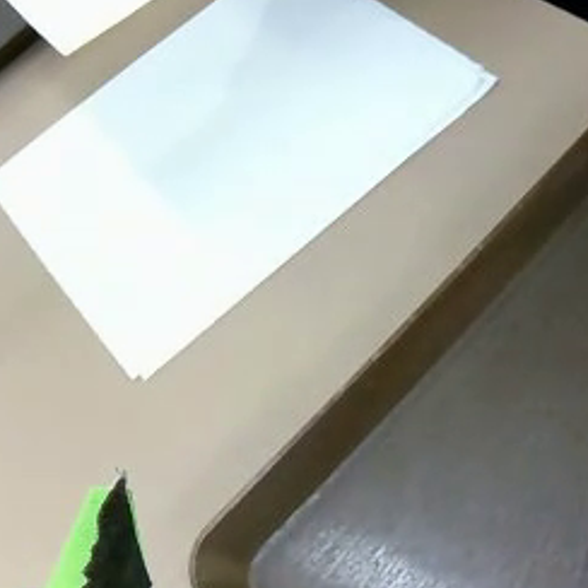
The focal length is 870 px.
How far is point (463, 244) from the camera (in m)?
0.504
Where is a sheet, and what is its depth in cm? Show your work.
Position in the image: (237, 140)
Endpoints: (60, 284), (390, 9)
Size in pixels = √((390 - 60)² + (284 - 9)²) = 430 px
Actual size ≈ 30.0 cm
Distance from the camera = focal length × actual size / size in pixels = 870 × 30.0 / 430 = 60.7 cm
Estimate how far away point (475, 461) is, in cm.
42.9
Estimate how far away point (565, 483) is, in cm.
41.5
